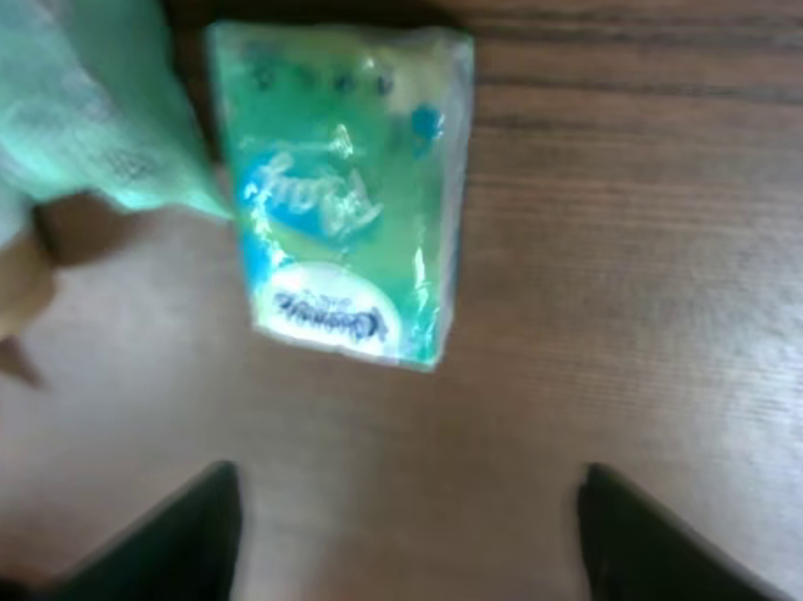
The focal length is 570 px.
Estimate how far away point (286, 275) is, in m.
0.135
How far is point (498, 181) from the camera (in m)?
0.141
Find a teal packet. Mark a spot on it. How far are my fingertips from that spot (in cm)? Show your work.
Where the fingertips would meet: pixel (405, 492), depth ≈ 9.5 cm
Teal packet: pixel (344, 100), depth ≈ 11.1 cm
Forward = object depth - fingertip depth = 11.1 - 9.5 = 1.6 cm
Right of the fingertips ≈ -1.2 cm
Down from the fingertips ≈ -7.0 cm
Straight-line distance = √(forward² + right² + down²) = √(1.6² + (-1.2)² + (-7.0)²) = 7.3 cm
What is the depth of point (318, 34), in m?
0.110
